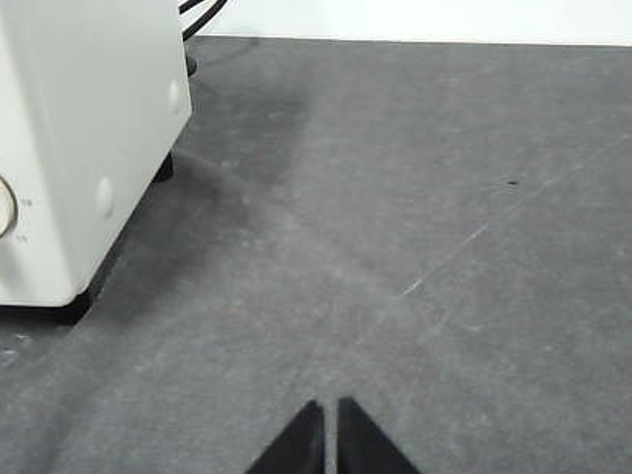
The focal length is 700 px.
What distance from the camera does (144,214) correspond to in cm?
41.9

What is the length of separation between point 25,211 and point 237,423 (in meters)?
0.12

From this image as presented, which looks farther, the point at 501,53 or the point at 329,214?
the point at 501,53

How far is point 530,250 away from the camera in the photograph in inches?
14.96

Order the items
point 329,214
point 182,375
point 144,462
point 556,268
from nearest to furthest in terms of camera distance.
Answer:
point 144,462 < point 182,375 < point 556,268 < point 329,214

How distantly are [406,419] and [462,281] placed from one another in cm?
10.1

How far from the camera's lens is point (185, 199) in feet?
1.43

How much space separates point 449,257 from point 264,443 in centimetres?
15.7

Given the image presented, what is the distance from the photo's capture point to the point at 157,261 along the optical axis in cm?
37.7

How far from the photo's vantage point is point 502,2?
66.2cm

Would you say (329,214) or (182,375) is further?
(329,214)

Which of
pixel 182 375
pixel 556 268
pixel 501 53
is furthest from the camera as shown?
pixel 501 53

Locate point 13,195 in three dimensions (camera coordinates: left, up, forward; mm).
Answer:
(117, 16, 273)

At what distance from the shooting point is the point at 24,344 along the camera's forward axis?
1.053 ft

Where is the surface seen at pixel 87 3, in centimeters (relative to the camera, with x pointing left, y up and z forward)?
(9.6, 9.8, 29.8)

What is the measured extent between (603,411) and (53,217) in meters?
0.23

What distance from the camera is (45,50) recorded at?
263mm

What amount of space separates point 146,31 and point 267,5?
1.120 feet

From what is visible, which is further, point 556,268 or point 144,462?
point 556,268

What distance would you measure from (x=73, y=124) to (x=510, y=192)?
265 mm

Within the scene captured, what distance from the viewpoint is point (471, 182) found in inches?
17.65

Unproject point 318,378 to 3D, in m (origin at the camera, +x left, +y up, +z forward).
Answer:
(-0.001, -0.061, 0.299)

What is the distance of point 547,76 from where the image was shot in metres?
0.61
